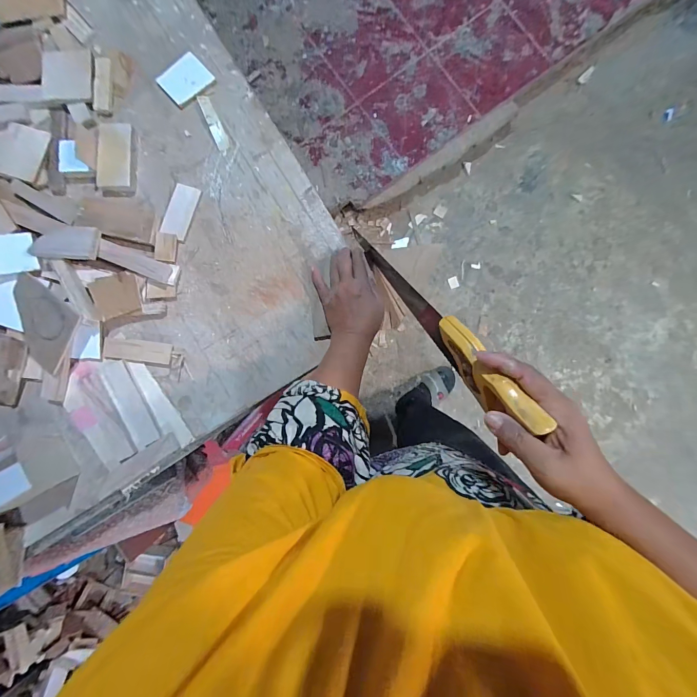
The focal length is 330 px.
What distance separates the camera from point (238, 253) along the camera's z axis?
528 mm

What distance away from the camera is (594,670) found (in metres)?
0.15

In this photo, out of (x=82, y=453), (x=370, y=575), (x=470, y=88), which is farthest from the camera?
(x=470, y=88)

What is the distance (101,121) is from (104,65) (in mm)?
93

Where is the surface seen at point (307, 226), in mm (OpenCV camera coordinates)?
(-66, -196, 532)

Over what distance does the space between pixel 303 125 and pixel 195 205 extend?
78.4 centimetres

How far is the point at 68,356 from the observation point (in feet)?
1.63

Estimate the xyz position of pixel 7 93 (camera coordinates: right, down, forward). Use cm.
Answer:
(-54.0, -40.5, 52.6)

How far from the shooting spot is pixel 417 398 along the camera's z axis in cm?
110.1

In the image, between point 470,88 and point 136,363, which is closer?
point 136,363

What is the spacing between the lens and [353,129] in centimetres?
110.9

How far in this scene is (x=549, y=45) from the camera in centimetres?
108.4

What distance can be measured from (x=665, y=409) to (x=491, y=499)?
4.202 ft

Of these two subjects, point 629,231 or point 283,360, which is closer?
point 283,360

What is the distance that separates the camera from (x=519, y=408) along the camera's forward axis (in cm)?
27.0

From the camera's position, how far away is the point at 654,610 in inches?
7.24

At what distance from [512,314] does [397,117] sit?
77.5cm

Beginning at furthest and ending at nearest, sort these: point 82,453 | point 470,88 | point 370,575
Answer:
point 470,88 → point 82,453 → point 370,575

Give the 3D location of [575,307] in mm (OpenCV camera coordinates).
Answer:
(805, -147, 1179)

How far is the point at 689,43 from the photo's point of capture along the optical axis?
3.695 feet

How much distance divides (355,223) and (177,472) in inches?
37.48

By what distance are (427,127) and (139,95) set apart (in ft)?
2.88
